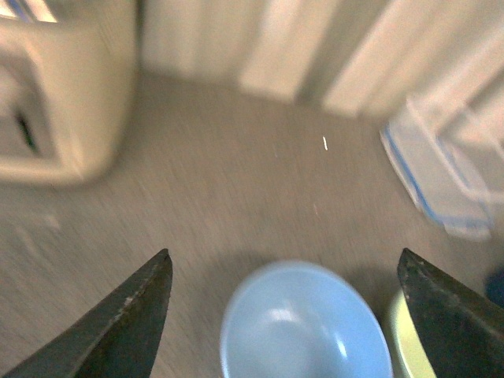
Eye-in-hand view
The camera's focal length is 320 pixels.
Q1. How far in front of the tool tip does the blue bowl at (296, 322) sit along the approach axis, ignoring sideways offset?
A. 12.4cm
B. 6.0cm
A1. A. 12.4cm

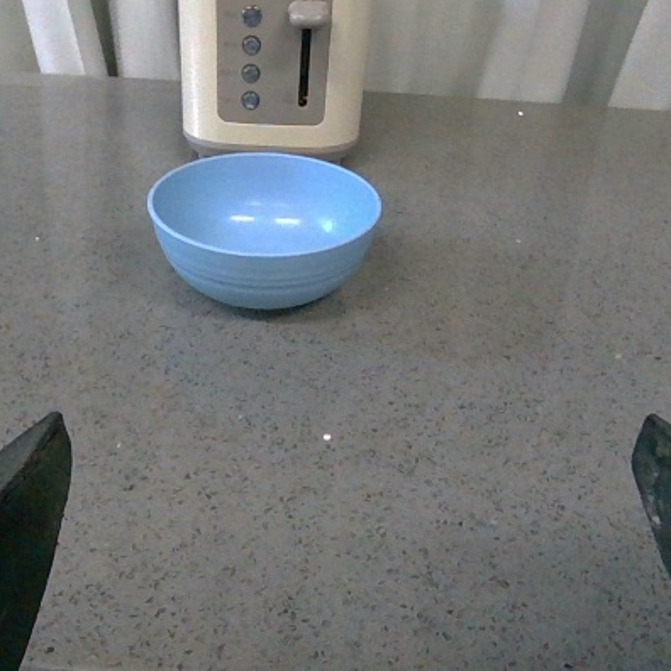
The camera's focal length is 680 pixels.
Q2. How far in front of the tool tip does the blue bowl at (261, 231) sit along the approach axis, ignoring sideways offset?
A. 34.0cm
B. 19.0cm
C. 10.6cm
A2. A. 34.0cm

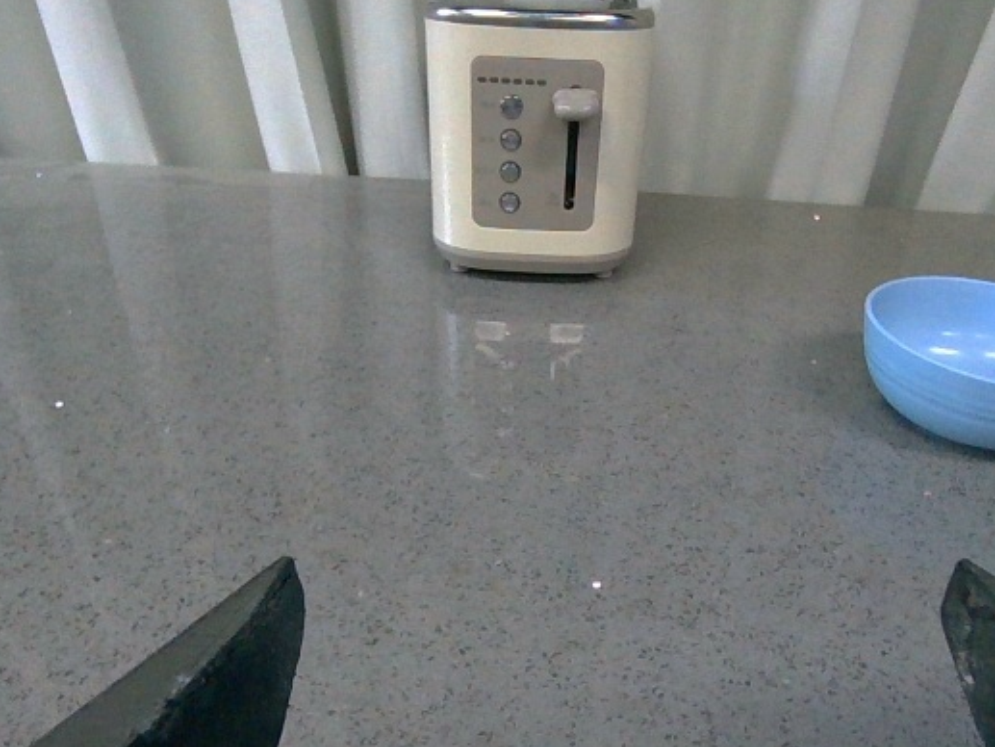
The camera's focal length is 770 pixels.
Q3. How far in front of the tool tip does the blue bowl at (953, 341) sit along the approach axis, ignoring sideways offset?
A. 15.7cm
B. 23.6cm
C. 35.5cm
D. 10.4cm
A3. C. 35.5cm

